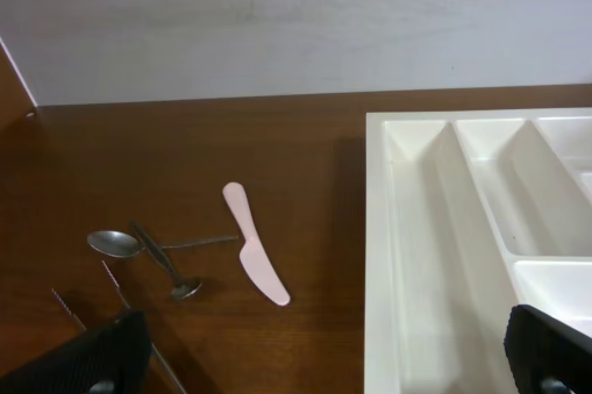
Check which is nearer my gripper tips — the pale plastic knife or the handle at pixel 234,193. The pale plastic knife
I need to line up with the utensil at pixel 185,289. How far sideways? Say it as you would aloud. Left five inches
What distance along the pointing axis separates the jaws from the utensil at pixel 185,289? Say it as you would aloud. Seven inches
